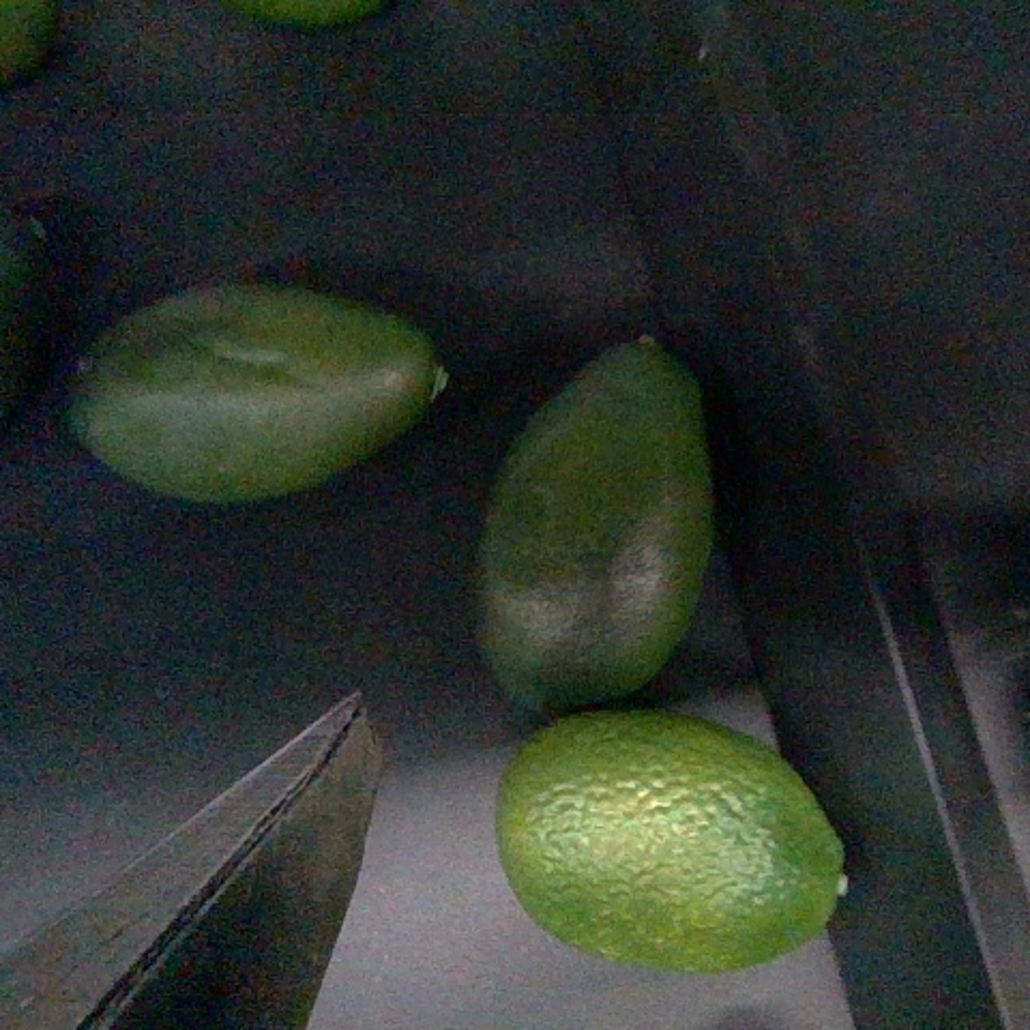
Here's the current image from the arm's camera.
What's the minimum gripper opening that fits around the brighter pebbled green fruit at x=672, y=837? Reply in plain English.
Answer:
5.4 centimeters, roughly.
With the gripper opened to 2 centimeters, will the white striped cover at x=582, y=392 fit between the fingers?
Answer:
I can't find the white striped cover in this picture.
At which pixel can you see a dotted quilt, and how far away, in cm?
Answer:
I don't see the dotted quilt anywhere in the frame.
